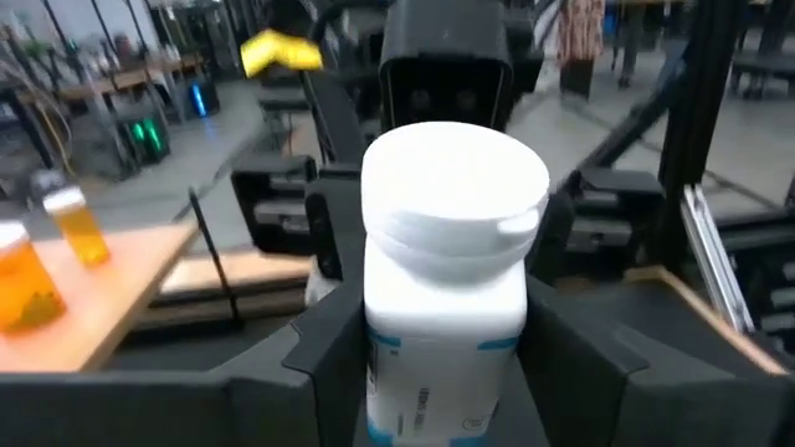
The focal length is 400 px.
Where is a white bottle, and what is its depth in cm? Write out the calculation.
Position in the image: (454, 179)
Edge pixels: (364, 284), (524, 284)
Span in the image = 524 − 364 = 160 px
Real span ≈ 3.4 cm
Depth = focal length × real span / span in the image = 400 × 3.4 / 160 = 8.5 cm
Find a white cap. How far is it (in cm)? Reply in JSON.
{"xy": [67, 198], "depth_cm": 32.3}
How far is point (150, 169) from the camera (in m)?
3.924
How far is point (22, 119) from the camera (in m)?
3.427
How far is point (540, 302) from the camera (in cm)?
8.6
